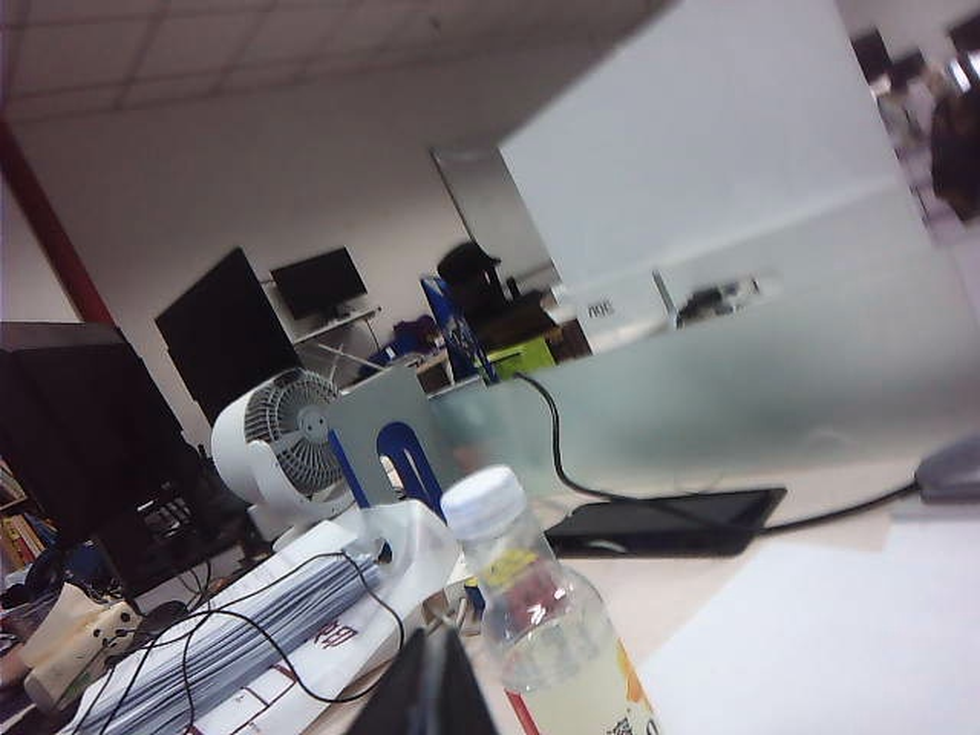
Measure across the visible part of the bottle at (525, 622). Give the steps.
Actual size: about 5.9 cm
Edge pixels: (486, 640), (596, 590)
Size in pixels = sqrt((596 - 486)^2 + (640 - 590)^2) = 121 px
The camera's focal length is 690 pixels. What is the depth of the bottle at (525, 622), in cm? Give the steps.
Distance = focal length * actual size / size in pixels = 690 * 5.9 / 121 = 33.6 cm
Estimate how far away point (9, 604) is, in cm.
172.0
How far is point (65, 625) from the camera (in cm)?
94.4
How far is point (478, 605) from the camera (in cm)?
61.1
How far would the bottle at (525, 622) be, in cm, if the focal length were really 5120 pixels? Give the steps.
Distance = focal length * actual size / size in pixels = 5120 * 5.9 / 121 = 249.7 cm
